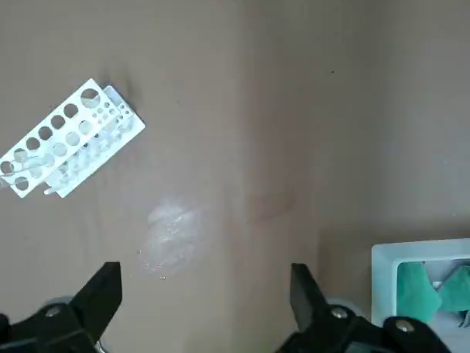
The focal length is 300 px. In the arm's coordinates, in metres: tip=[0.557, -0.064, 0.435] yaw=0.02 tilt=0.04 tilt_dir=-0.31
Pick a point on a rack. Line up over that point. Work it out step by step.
Rack: at (67, 147)
Going straight down, the gripper lands at: (215, 166)
Gap right in the picture ≈ -0.236 m
Gap up in the picture ≈ 0.045 m
Picture right, in the arm's axes = (cos(yaw), sin(yaw)) = (cos(0.02), sin(0.02)) = (1.000, 0.020)
Picture up, in the arm's axes = (-sin(yaw), cos(yaw)) = (-0.020, 1.000)
Move = gap right × picture right + gap up × picture up = -0.236 × (1.000, 0.020) + 0.045 × (-0.020, 1.000) = (-0.237, 0.040) m
Target = tip + move = (0.557, -0.064) + (-0.237, 0.040) = (0.320, -0.024) m
Length of the move = √((-0.237)² + 0.040²) = 0.240 m
Lined up before moving (within 0.02 m)? 0.240 ≥ 0.02, so no
